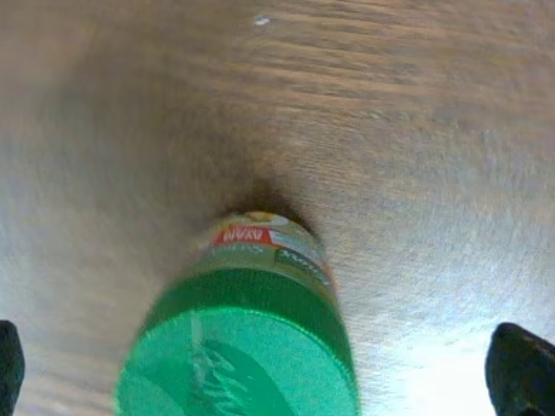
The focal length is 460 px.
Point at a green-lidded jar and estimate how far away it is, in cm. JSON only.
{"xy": [239, 372], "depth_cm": 11.5}
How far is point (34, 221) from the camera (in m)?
0.20
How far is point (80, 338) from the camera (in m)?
0.21
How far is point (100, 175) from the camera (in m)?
0.20
